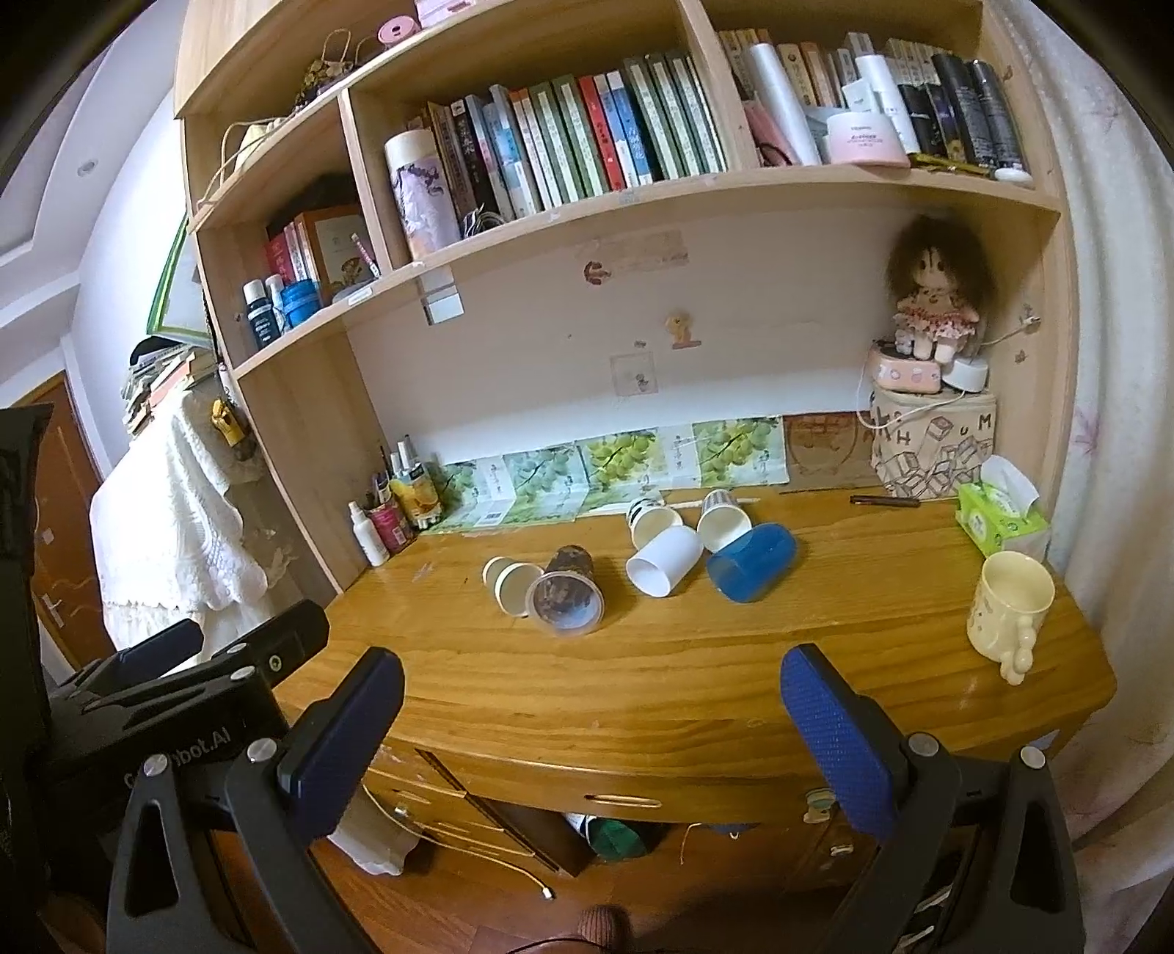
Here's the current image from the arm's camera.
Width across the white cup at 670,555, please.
The width across the white cup at 670,555 works out to 5.9 centimetres.

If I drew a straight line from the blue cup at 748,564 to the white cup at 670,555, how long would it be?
The Euclidean distance from the blue cup at 748,564 to the white cup at 670,555 measures 9.9 centimetres.

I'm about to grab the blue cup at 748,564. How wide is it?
The breadth of the blue cup at 748,564 is about 6.7 centimetres.

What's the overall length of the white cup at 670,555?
The span of the white cup at 670,555 along its longest direction is 10.2 centimetres.

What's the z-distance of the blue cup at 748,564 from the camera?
From where the picture was taken, the blue cup at 748,564 is about 48.0 centimetres away.

